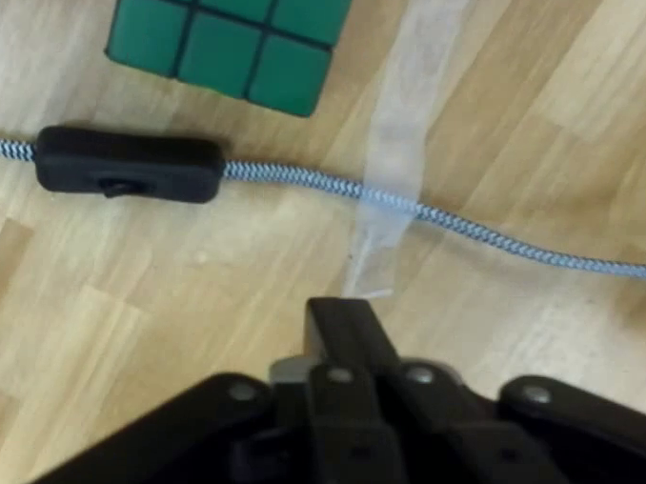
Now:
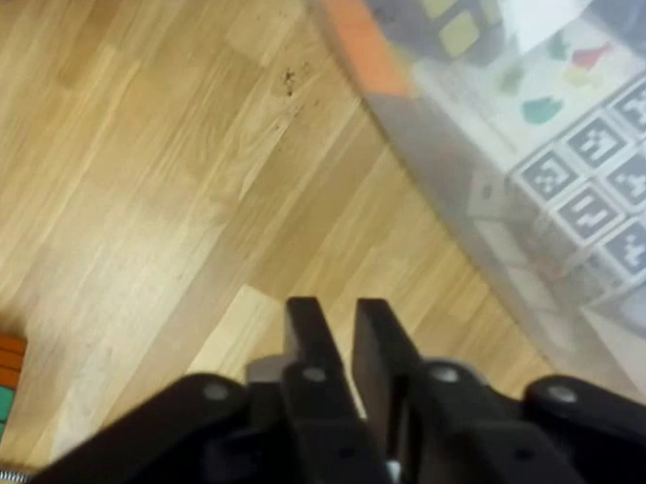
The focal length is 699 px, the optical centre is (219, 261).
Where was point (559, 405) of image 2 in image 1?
on the gripper
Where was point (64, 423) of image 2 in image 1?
[391, 86]
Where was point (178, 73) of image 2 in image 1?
out of view
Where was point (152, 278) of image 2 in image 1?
out of view
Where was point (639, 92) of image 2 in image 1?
out of view
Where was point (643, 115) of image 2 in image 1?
out of view
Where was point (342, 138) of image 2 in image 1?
out of view
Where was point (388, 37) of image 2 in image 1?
out of view
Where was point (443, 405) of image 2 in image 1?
on the gripper
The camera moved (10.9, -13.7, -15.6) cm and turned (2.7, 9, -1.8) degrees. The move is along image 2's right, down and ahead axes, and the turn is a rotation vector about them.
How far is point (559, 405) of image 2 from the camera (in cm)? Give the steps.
Same point in image 1: it moves with the camera, so can't triangulate
Depth by eye ~ 11.8 cm
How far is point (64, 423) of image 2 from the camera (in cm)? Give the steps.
Same point in image 1: (391, 86)
Lens distortion: small
With the camera's turn undone = (391, 86) rotated by (-2.7, -9, 1.8) degrees = (281, 128)
Parallax in y = 128 - 423 = -295 px
Pixels from centre = 128 - 261 = -133 px
Depth = (focal length * move down - pixels from centre * move ahead) / parallax = (699 * (-13.7) - (-133) * (-15.6)) / (-295) = (-9576.3 - 2074.8) / (-295) = -11651.1 / (-295) = 39.5 cm
